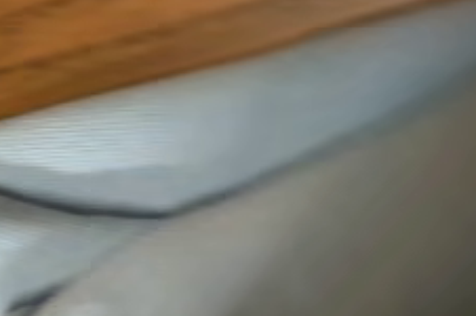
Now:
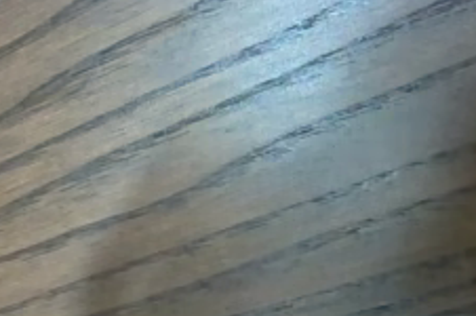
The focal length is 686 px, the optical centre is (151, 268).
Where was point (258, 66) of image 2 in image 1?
out of view
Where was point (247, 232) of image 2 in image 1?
out of view
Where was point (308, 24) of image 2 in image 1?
out of view
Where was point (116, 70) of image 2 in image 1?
out of view
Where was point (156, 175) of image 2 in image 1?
out of view
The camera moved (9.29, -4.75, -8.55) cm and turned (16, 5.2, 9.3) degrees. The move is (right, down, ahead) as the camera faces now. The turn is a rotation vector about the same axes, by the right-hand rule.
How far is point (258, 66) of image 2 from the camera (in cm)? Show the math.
Match in image 1: out of view, so can't triangulate
Estimated depth ~ 12.4 cm
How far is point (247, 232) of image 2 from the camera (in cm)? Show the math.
Match in image 1: out of view, so can't triangulate
Estimated depth ~ 13.3 cm
